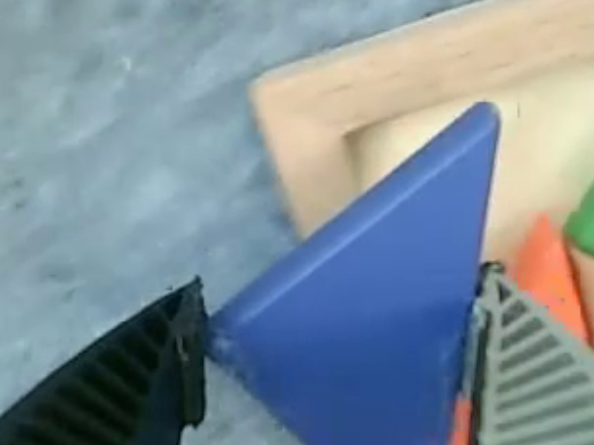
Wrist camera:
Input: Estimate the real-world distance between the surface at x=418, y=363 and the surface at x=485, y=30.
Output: Looks like 4.6 centimeters.
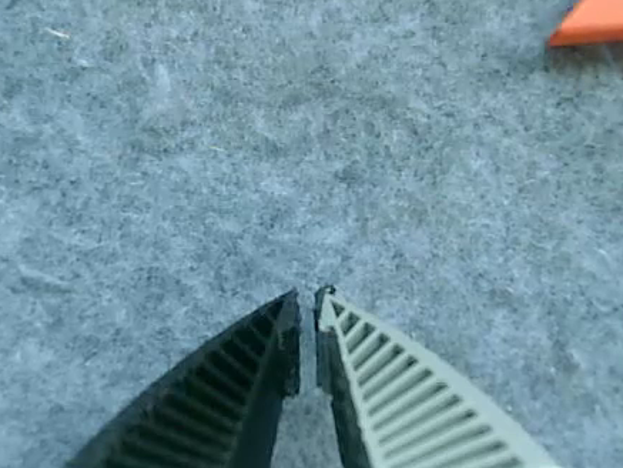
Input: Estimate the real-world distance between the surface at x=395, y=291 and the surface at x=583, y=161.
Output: Looks like 4.7 centimeters.
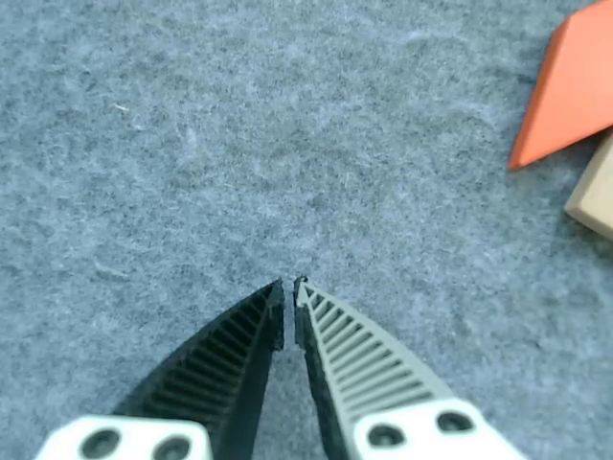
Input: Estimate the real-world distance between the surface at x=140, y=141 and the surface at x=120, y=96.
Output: Looks like 1.6 centimeters.
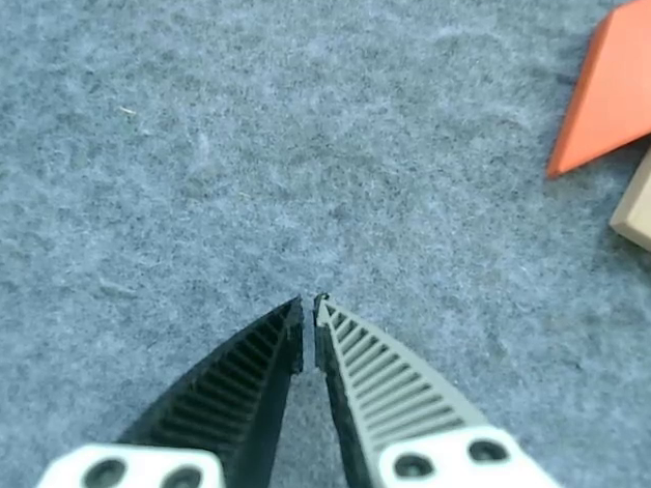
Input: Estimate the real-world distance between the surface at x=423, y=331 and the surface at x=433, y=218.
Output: Looks like 3.2 centimeters.
